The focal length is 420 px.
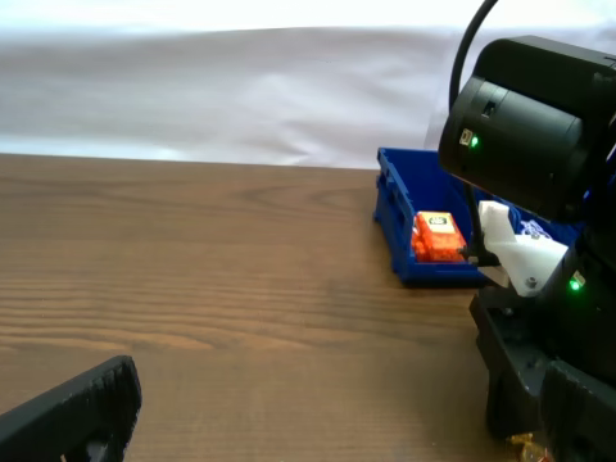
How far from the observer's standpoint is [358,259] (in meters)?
0.43

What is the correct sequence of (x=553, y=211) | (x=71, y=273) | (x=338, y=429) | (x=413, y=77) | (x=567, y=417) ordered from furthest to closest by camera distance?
1. (x=413, y=77)
2. (x=71, y=273)
3. (x=338, y=429)
4. (x=553, y=211)
5. (x=567, y=417)

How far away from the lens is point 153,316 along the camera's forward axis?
13.70 inches

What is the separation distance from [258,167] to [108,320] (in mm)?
329

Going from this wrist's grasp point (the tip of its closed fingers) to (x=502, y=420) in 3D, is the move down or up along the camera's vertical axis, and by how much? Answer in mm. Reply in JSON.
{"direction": "down", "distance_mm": 79}

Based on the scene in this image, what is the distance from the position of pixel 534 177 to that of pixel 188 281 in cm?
30.8

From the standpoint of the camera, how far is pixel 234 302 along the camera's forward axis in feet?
1.20

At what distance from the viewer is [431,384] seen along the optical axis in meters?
0.30

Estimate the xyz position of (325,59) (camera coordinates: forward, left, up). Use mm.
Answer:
(543, -23, 224)

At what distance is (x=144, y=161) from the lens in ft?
1.99

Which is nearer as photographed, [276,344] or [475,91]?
[475,91]

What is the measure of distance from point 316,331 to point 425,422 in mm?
109

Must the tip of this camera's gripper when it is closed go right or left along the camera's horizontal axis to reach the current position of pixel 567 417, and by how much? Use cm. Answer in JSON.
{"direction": "right", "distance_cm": 4.5}

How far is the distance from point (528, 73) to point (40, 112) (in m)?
0.62

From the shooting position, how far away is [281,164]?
0.62 meters

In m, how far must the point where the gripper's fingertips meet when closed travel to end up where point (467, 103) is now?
0.14

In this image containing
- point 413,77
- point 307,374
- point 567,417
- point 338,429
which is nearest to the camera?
point 567,417

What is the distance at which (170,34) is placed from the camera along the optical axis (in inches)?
20.86

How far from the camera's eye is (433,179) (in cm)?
49.5

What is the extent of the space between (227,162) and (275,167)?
0.230 feet

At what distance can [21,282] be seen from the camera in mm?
374

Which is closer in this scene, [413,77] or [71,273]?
[71,273]

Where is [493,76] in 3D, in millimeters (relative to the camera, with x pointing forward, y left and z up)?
(174, -80, 66)

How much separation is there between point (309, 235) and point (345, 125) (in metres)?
0.20

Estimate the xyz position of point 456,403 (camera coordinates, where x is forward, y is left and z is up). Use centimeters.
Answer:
(28.7, -10.5, -12.2)

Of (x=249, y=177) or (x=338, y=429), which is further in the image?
(x=249, y=177)

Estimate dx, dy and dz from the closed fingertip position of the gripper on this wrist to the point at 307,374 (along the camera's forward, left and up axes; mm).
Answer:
(208, 6, -69)
